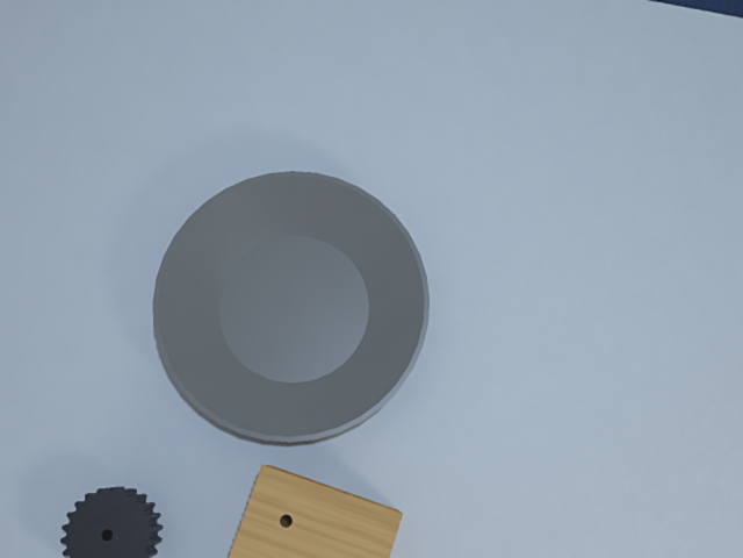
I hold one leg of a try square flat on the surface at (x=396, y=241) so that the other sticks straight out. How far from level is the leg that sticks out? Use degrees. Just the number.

57

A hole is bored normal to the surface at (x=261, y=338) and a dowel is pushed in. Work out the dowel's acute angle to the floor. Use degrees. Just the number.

90

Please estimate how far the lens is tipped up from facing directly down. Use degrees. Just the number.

14

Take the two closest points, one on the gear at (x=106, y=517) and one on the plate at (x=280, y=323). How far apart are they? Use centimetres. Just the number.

5.6

